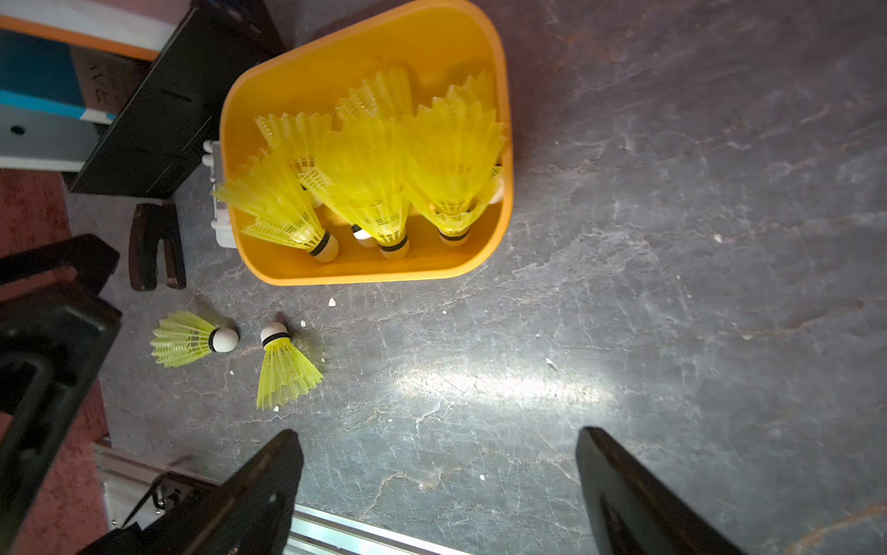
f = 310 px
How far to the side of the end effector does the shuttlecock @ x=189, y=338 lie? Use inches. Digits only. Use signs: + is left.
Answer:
+11.5
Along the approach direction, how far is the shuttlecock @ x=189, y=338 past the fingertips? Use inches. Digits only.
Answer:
9.0
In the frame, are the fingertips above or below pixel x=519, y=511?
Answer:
above
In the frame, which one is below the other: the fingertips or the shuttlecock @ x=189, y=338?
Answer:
the fingertips
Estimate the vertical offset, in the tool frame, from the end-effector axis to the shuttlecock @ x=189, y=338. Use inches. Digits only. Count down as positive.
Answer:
+5.5
